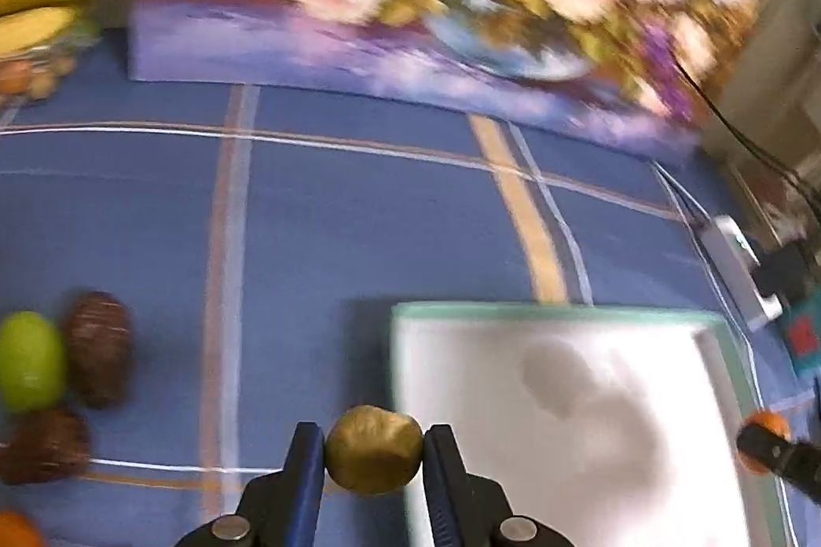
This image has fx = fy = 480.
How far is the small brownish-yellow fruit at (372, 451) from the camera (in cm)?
12.8
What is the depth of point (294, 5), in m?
0.311
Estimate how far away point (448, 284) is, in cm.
29.6
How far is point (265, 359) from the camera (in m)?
0.246
